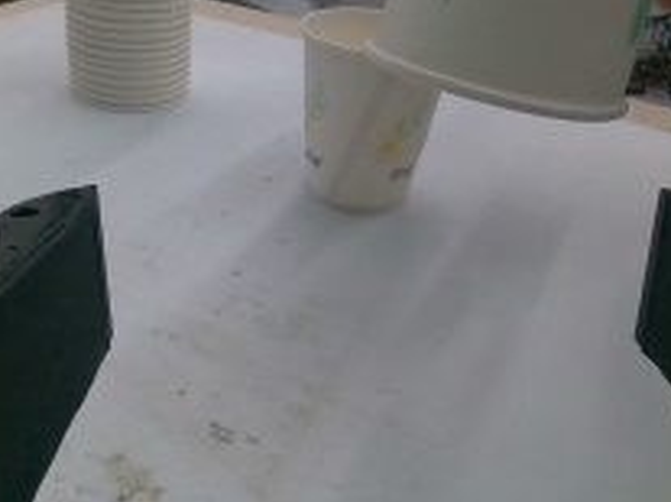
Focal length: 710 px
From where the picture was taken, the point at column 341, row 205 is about 0.339 m away.
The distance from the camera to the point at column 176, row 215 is 0.316 m.
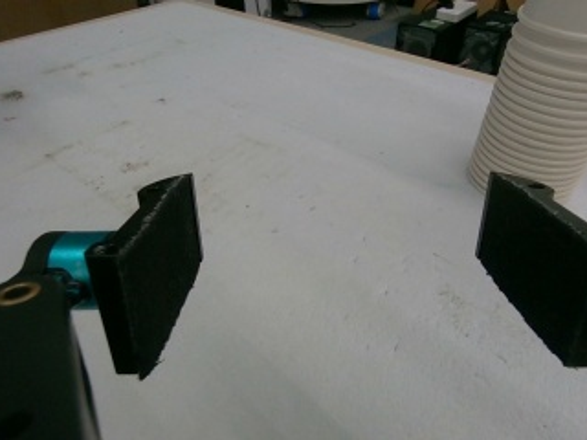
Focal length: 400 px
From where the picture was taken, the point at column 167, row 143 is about 0.337 m away.
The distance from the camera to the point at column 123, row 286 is 0.072 m.
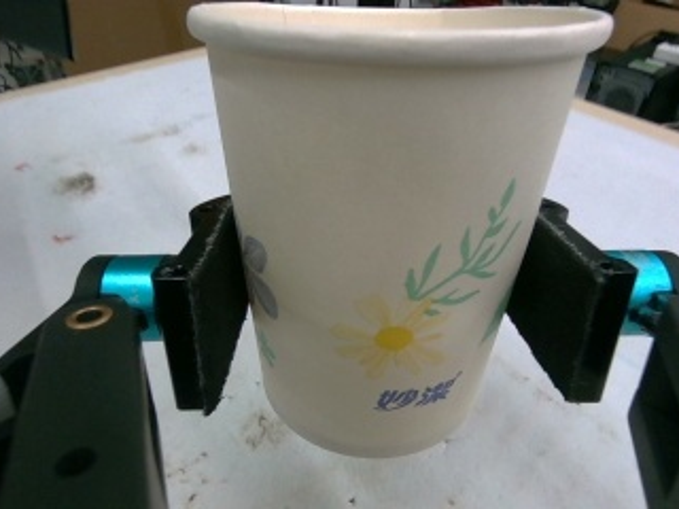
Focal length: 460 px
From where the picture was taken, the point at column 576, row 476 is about 0.147 m away.
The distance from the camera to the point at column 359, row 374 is 0.083 m.
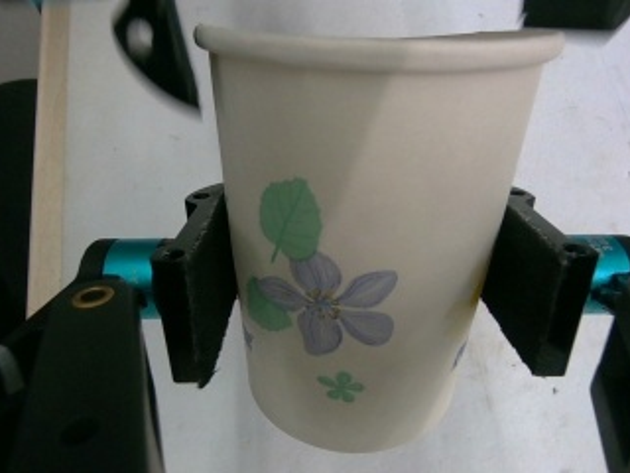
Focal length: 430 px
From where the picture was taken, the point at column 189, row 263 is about 0.072 m away.
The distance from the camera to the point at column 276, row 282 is 0.082 m.
